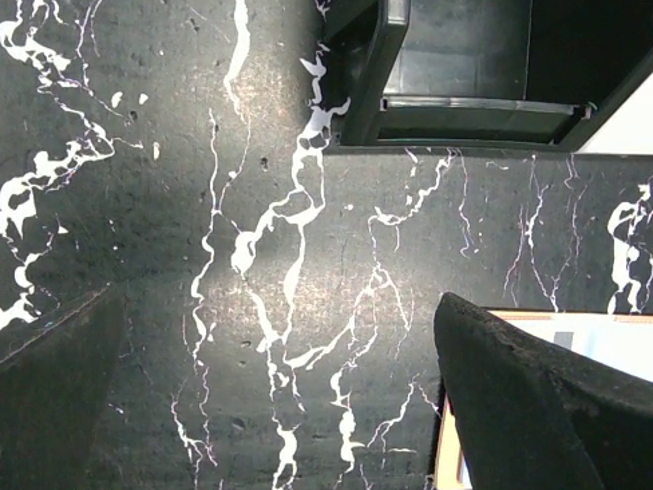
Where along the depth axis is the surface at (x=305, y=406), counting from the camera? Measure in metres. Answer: Depth: 0.277 metres.
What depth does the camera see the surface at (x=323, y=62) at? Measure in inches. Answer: 9.9 inches from the camera.
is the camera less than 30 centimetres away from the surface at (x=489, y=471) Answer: yep
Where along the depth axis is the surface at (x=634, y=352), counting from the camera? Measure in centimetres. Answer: Somewhere near 31.9 centimetres.
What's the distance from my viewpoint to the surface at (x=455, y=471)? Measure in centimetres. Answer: About 30.1 centimetres from the camera.
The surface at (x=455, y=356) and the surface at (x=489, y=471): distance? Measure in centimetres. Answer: Around 2.9 centimetres, point to point.
